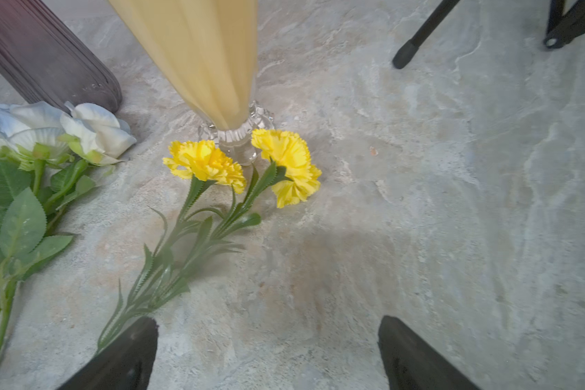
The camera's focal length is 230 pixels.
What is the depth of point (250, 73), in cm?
19.4
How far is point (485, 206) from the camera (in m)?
0.20
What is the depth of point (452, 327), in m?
0.17
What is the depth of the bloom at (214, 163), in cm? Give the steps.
True size ≈ 6.5 cm
Opposite edges: (170, 152), (242, 171)
Apparent size = √((242 - 170)² + (171 - 152)²) = 74 px
Depth = focal length × true size / apparent size = 230 × 6.5 / 74 = 20.2 cm
